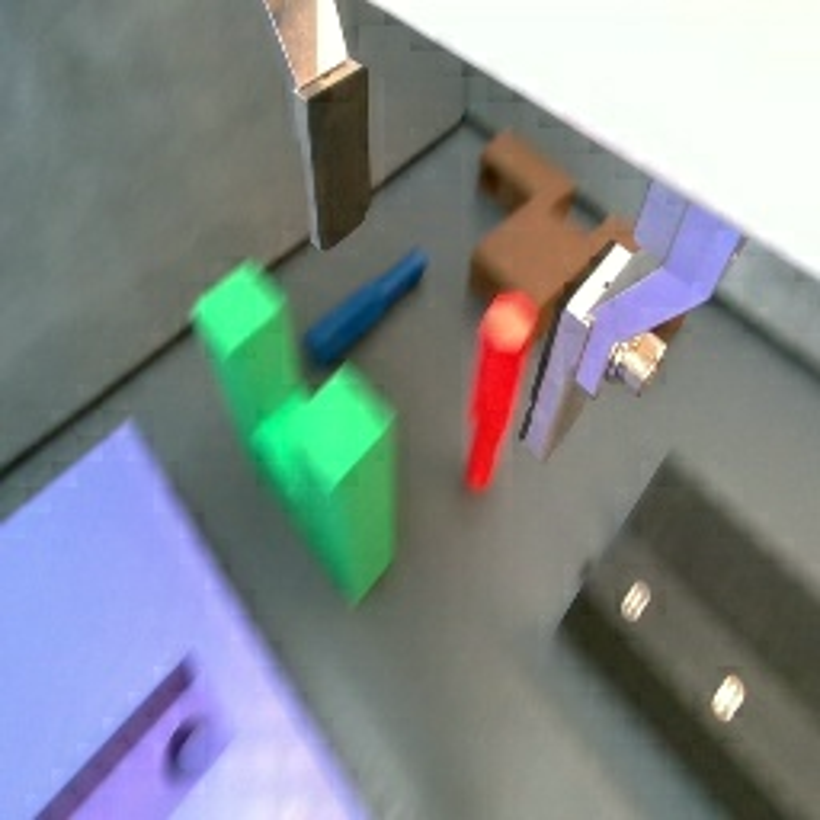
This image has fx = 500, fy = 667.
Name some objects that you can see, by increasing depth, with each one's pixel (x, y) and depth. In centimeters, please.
1. purple plastic part: [696, 248]; 8.5 cm
2. green block: [328, 456]; 19.3 cm
3. purple plastic part: [107, 584]; 21.7 cm
4. red peg: [507, 331]; 22.1 cm
5. green block: [241, 321]; 22.4 cm
6. black metal bracket: [687, 613]; 25.9 cm
7. brown block: [536, 251]; 34.7 cm

